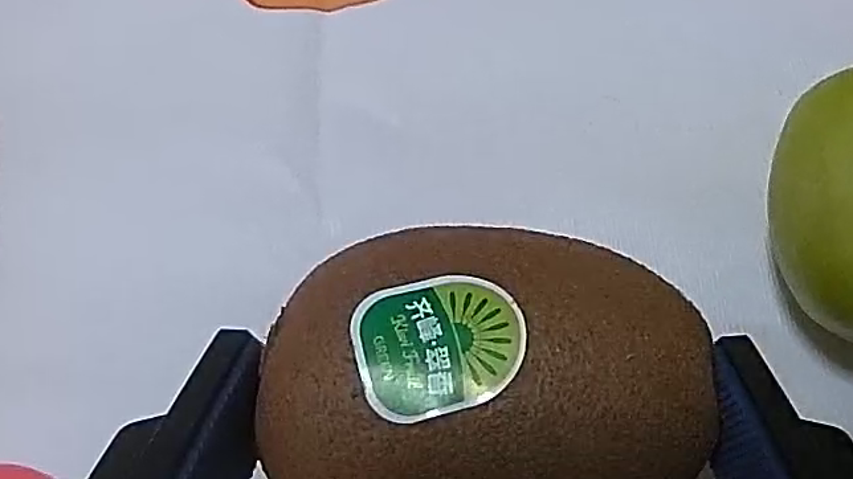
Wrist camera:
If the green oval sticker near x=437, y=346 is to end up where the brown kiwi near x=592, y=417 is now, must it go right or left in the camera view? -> right
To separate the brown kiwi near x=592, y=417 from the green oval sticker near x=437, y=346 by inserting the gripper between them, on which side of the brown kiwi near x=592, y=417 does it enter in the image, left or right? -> left
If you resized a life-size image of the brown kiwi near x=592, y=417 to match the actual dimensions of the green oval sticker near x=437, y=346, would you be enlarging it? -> no
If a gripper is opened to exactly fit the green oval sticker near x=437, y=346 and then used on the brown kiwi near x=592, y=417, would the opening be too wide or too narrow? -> too narrow
